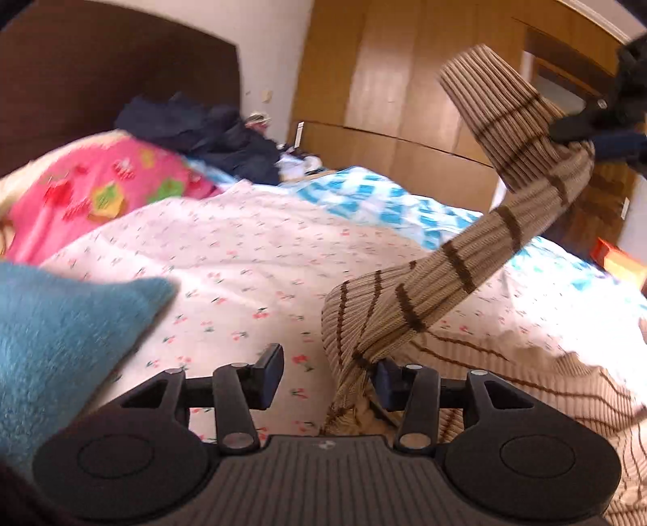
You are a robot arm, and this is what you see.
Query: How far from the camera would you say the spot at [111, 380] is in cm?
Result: Roughly 17.3 cm from the viewpoint.
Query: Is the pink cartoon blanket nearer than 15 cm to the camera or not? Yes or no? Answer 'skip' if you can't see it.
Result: No
